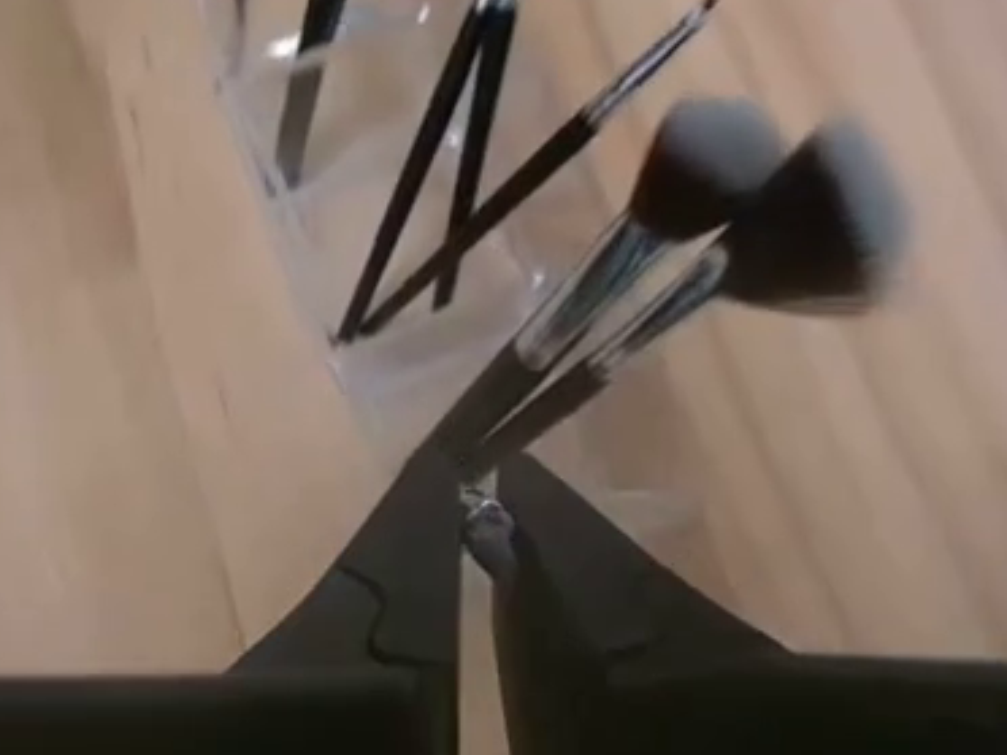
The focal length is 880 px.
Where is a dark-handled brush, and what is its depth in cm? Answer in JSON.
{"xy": [423, 274], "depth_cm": 26.5}
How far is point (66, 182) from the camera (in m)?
0.28
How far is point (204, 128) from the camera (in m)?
0.28
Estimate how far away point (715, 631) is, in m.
0.06
